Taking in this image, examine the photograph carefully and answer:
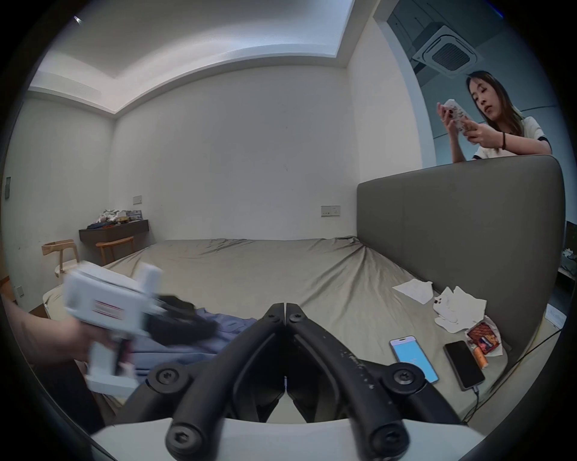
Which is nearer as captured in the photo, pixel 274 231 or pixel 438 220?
pixel 438 220

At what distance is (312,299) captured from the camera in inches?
22.80

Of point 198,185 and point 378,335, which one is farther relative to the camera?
point 198,185

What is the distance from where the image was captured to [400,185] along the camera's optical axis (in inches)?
29.13

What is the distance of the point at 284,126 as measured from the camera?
137.1cm

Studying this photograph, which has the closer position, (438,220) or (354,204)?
(438,220)

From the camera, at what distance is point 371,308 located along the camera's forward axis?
486 millimetres

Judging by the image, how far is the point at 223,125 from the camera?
4.487ft

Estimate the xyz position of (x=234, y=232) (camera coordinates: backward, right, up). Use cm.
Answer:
(-154.2, -50.4, -1.7)

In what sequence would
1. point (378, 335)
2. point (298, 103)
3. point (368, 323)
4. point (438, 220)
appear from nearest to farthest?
point (378, 335)
point (368, 323)
point (438, 220)
point (298, 103)

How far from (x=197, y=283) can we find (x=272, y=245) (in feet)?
2.387

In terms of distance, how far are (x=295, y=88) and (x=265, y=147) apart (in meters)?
0.719

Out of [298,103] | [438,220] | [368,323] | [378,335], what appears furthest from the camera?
[298,103]

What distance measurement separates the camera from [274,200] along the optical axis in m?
1.488

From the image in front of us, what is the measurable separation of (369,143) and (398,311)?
4.051 ft

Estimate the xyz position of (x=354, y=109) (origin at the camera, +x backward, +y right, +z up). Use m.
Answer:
(-1.304, 0.641, 1.173)

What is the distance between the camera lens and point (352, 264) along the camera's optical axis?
0.889 metres

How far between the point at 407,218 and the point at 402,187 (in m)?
0.164

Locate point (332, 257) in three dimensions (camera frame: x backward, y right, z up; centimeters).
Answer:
(-102.3, 27.1, -16.5)

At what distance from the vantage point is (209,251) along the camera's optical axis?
3.945 feet

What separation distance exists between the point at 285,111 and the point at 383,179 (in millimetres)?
1094

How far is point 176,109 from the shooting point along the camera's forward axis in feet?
4.315

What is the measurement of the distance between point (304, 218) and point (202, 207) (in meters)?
0.984
